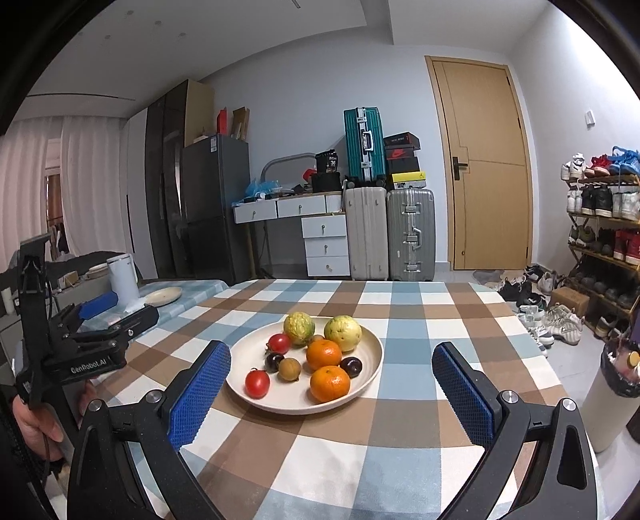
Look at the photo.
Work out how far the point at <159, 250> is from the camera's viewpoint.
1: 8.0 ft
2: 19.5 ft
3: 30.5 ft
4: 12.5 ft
1
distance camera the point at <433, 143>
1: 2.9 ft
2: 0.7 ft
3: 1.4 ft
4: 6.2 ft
4
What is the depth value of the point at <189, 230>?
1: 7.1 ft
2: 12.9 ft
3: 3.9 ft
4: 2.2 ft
1
